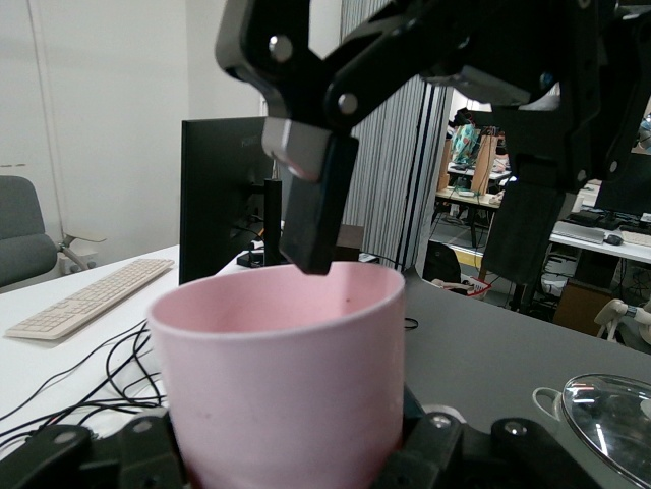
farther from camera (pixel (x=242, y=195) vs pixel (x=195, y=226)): Pixel (x=242, y=195).
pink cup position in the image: (x=279, y=376)
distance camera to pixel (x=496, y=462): 94 mm.
